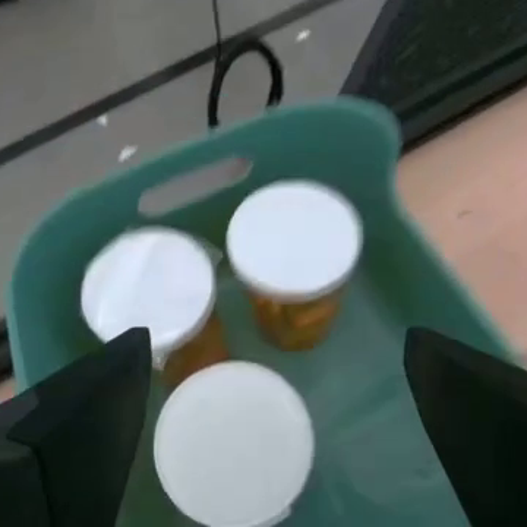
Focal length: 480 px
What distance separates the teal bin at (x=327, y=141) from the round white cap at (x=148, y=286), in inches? About 3.4 in apart.
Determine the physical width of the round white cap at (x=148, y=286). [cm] Best guess: 4.4 cm.
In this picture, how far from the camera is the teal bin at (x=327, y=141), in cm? Somewhere near 18.0 cm.
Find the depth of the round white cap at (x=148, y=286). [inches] 6.1 in from the camera.
